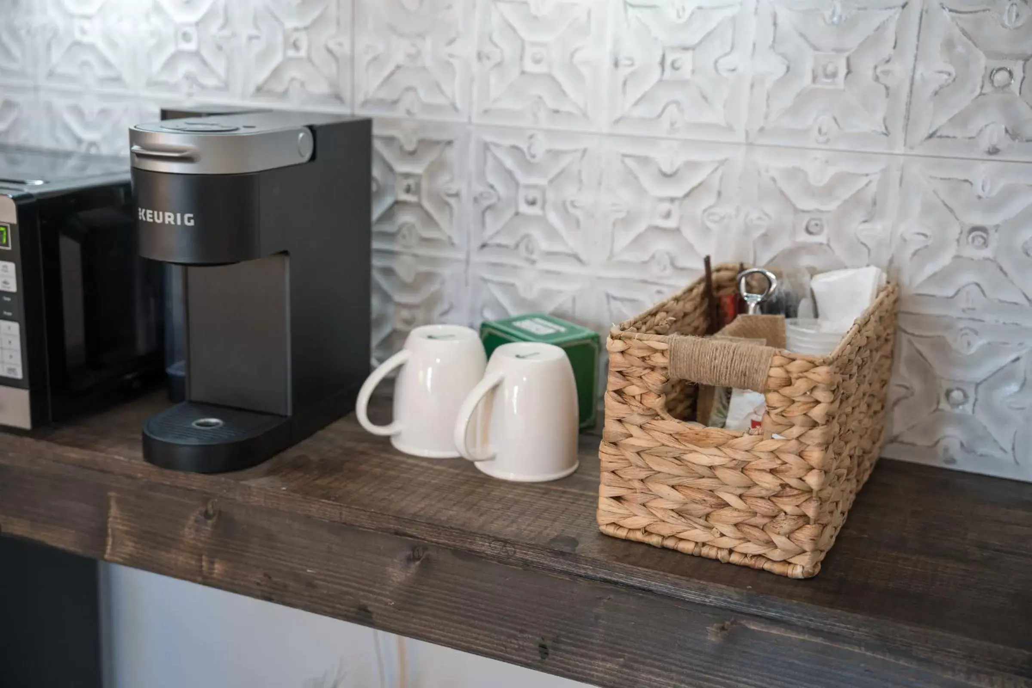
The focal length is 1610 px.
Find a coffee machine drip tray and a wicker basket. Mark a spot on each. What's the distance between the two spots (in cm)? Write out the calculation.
Coffee machine drip tray: pixel (214, 437), depth ≈ 135.9 cm
Wicker basket: pixel (740, 469), depth ≈ 120.7 cm
Difference across the image ≈ 42.4 cm
Depth difference = 135.9 − 120.7 = 15.2 cm
Straight-line distance = √(difference across the image² + depth difference²) = √(42.4² + 15.2²) = 45.0 cm
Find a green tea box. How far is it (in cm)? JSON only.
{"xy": [561, 339], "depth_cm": 144.0}
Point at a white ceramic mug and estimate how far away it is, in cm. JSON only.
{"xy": [522, 415], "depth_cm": 134.8}
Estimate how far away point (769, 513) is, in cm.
120.7
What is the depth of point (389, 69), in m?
1.551
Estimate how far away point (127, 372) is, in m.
1.522
